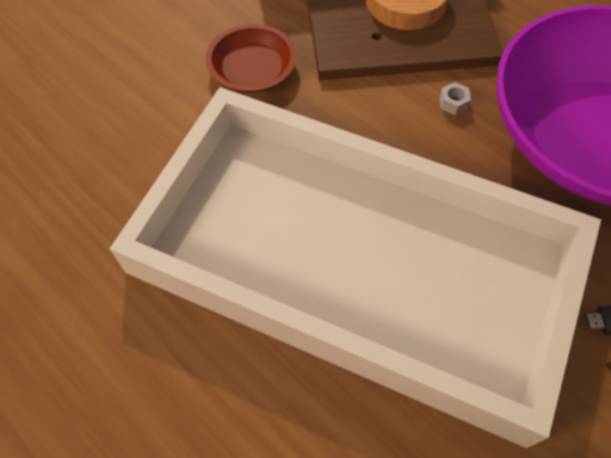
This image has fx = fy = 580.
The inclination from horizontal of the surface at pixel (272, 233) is 0°.
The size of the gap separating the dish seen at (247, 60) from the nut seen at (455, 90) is 9.0 centimetres.
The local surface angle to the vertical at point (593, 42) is 43°.
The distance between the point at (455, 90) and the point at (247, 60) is 13.0 centimetres.
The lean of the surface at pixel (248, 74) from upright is 90°.
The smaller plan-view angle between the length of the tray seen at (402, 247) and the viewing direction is 65°.
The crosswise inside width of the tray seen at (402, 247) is 9.4 centimetres.
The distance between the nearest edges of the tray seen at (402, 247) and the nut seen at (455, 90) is 5.8 centimetres.
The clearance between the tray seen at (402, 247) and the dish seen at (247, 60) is 1.6 centimetres.
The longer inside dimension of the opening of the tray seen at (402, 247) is 19.3 centimetres.
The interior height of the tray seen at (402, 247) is 1.9 centimetres.
